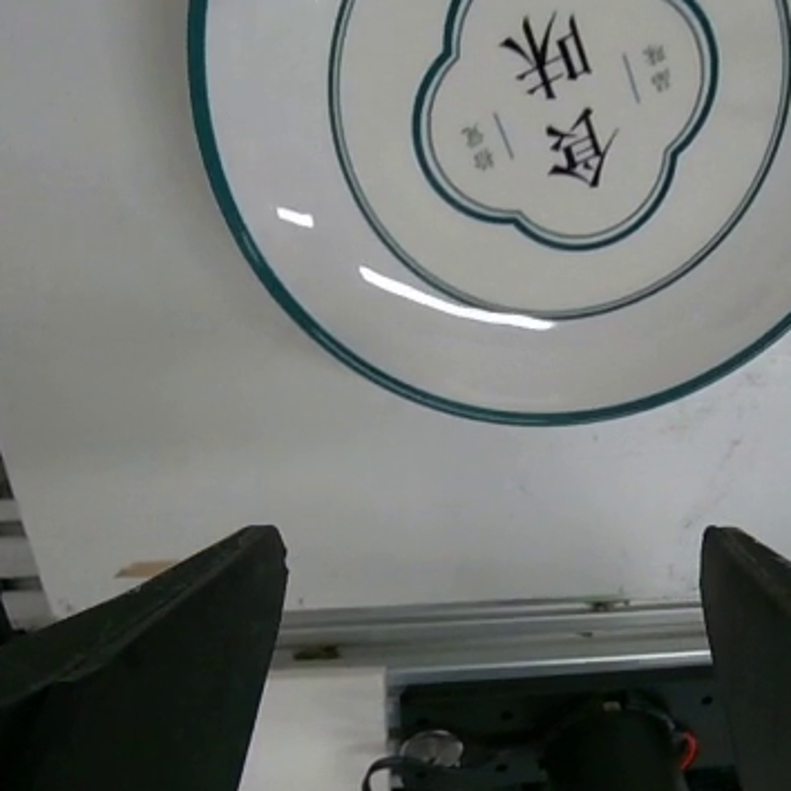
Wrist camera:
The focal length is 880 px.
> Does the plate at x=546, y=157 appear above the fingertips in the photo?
yes
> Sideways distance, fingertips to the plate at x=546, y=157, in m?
right 0.014 metres
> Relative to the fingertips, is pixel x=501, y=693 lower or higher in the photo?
lower
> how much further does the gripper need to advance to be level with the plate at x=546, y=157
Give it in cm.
about 14.6 centimetres
